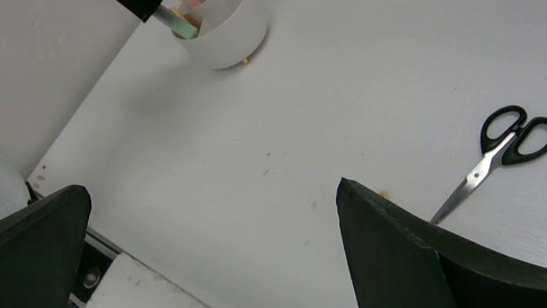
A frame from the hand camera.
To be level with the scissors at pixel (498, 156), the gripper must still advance 18.1 cm.
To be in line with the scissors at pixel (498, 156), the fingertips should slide 27.5 cm to the right.
